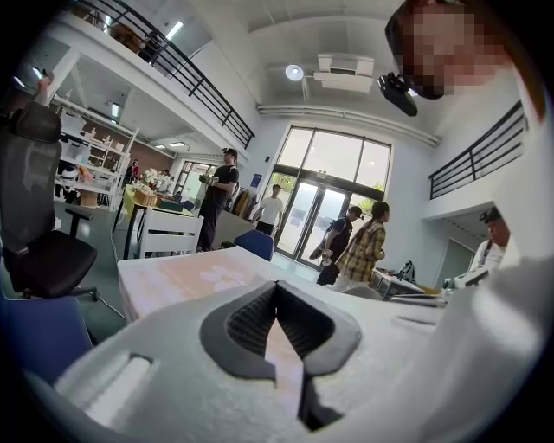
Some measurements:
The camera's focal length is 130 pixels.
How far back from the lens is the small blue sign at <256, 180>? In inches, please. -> 164.4 in, roughly.
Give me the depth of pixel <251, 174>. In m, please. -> The depth is 4.282 m.
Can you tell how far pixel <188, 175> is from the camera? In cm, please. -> The camera is 554.7 cm from pixel <188, 175>.
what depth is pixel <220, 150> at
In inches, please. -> That's 141.0 in.
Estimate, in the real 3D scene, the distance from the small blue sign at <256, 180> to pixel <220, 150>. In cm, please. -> 149.8 cm
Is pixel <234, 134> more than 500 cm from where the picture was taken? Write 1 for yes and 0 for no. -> 0
